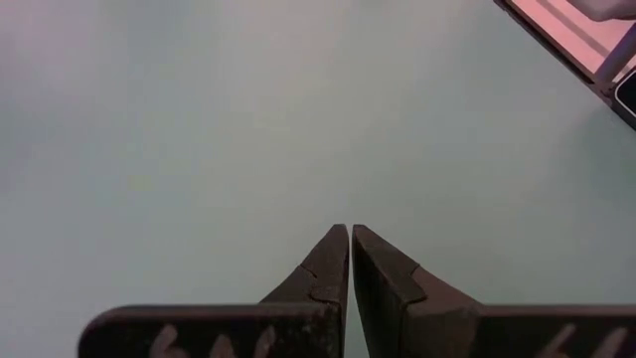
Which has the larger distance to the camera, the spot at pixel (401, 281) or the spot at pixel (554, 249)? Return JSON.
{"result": "spot at pixel (554, 249)"}
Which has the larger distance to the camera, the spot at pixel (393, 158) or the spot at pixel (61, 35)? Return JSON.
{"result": "spot at pixel (61, 35)"}
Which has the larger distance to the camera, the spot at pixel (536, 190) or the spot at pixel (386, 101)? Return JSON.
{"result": "spot at pixel (386, 101)"}
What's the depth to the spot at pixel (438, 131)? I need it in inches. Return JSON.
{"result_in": 7.0}
